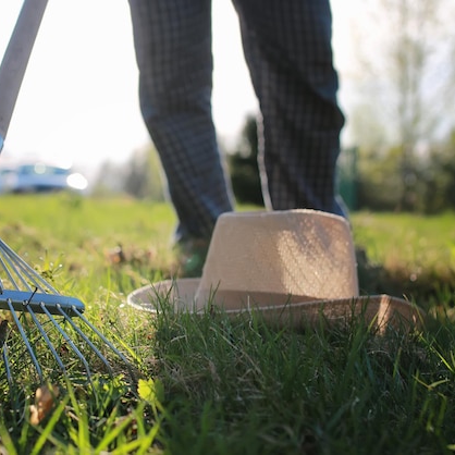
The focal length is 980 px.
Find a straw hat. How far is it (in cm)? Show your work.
Pixel: (280, 273)
Opposite edges: (134, 291), (421, 312)
Size in pixels = √((421 − 134)² + (312 − 291)²) = 288 px
Physical size ≈ 34.5 cm
Depth = focal length × physical size ÷ size in pixels = 980 × 34.5 ÷ 288 = 117.4 cm
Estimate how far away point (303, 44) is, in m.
1.497
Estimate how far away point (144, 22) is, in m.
1.451
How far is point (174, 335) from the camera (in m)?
1.022
